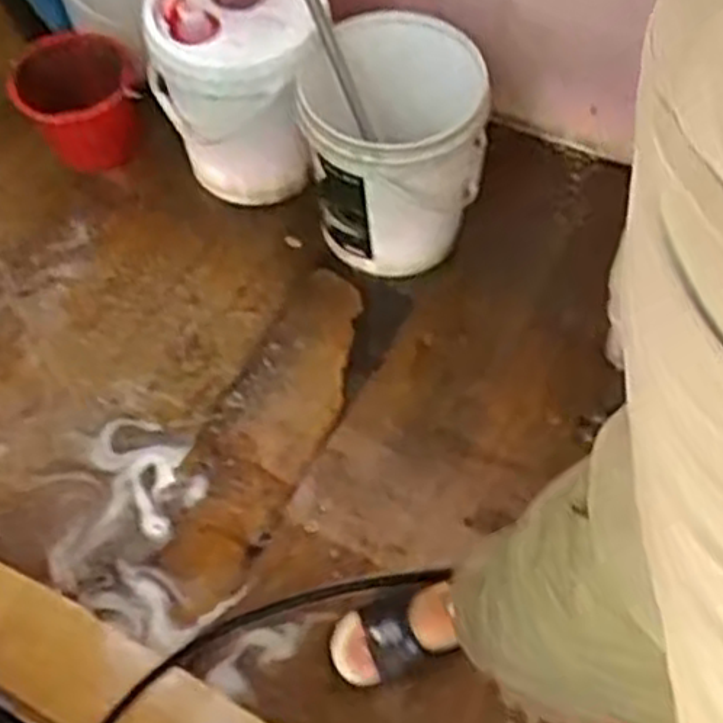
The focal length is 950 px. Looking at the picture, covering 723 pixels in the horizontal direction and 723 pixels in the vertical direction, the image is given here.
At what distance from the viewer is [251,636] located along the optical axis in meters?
1.40

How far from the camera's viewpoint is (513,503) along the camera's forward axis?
57.89 inches

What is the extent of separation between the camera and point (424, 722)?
1321 mm

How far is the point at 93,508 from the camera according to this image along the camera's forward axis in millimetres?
1530

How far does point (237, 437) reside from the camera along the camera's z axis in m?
1.57

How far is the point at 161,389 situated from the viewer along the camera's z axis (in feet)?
5.41

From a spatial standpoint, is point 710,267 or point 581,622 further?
point 581,622

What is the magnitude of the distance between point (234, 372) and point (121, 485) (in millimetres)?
261

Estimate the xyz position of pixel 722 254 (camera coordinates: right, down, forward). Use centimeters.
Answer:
(7.6, -2.2, 20.3)

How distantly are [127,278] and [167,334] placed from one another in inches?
4.76

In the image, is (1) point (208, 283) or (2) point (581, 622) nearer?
(2) point (581, 622)

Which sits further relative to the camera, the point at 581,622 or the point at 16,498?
the point at 16,498

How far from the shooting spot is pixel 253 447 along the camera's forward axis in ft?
5.13

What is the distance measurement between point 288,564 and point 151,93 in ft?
2.66

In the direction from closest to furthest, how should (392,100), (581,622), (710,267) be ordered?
(710,267)
(581,622)
(392,100)

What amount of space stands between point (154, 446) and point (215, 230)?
1.357 feet

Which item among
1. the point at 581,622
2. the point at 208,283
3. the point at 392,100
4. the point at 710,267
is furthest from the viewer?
the point at 208,283

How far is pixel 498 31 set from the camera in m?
1.50

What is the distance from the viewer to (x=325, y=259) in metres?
1.66

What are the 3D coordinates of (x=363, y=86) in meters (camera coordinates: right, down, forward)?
(0.003, -0.413, 1.450)

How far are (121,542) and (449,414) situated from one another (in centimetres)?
55.9

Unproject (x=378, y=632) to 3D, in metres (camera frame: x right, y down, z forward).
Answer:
(0.023, 0.379, 1.325)

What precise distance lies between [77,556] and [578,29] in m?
1.14
